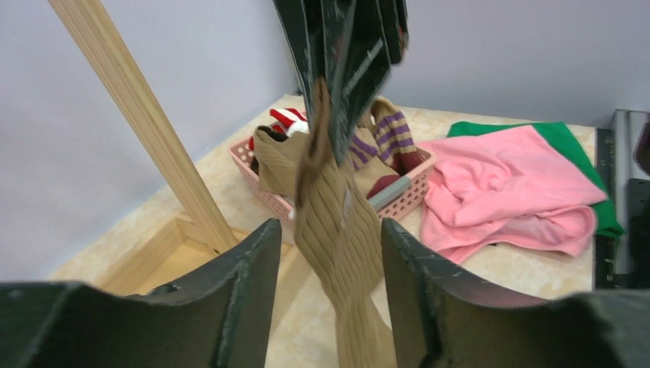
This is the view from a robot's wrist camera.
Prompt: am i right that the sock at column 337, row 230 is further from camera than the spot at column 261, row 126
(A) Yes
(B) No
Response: B

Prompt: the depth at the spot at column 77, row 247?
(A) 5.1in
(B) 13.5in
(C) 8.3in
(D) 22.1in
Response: D

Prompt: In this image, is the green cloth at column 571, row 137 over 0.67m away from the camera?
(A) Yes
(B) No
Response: B

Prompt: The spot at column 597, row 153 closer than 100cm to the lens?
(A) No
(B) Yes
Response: B

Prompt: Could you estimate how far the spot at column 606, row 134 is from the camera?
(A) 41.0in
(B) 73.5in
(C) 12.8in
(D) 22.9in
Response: D

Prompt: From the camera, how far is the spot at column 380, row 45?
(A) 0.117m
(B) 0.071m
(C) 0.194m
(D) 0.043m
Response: C

